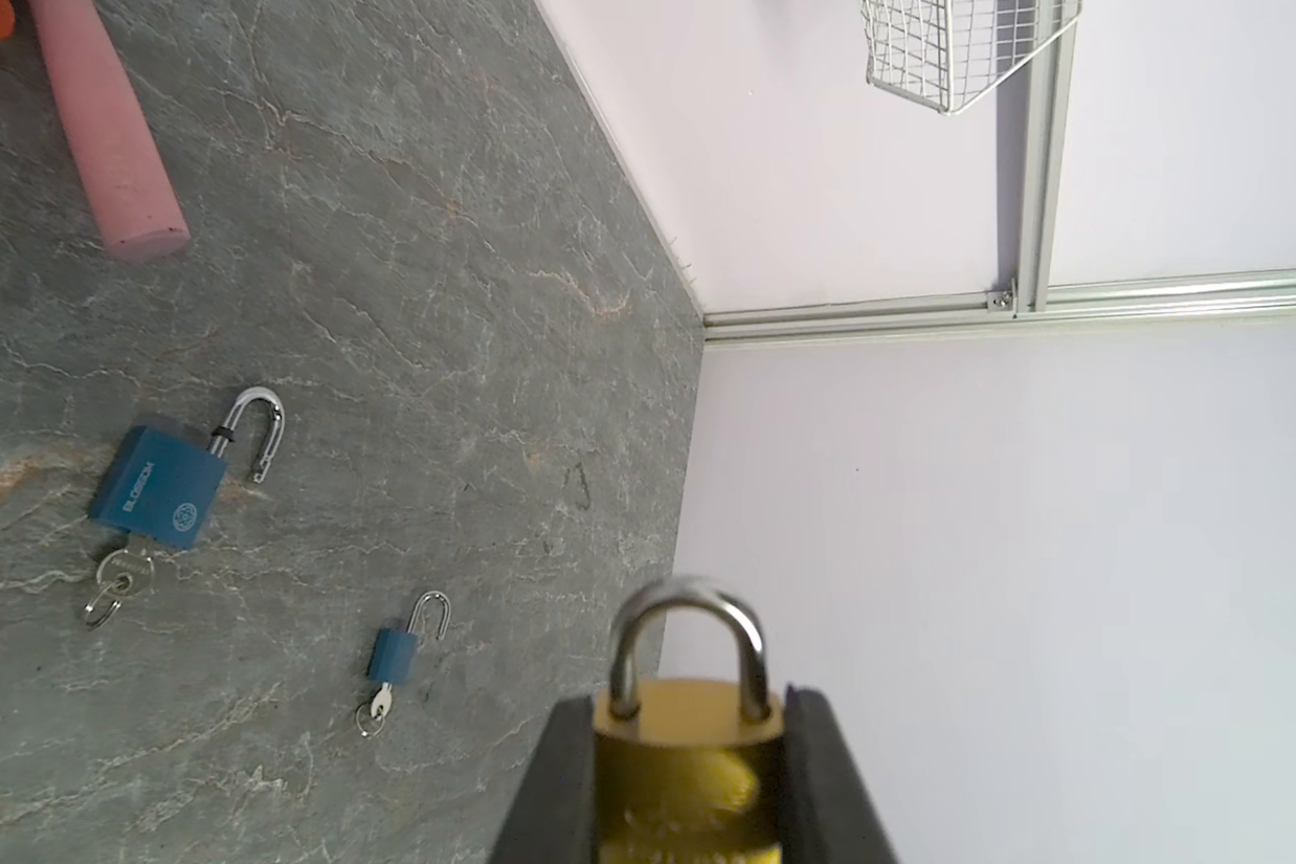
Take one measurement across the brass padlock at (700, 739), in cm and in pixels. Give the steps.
True size ≈ 2.2 cm
Opposite edges: (596, 739), (781, 739)
Size in the image = 781 - 596 = 185 px
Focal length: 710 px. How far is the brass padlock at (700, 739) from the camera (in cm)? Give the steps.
Depth = focal length * true size / size in the image = 710 * 2.2 / 185 = 8.4 cm
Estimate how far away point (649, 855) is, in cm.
6.7
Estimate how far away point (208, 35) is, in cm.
30.9
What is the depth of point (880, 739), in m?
0.678
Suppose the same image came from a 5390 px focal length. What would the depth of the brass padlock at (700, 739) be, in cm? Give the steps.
Depth = focal length * true size / size in the image = 5390 * 2.2 / 185 = 64.1 cm
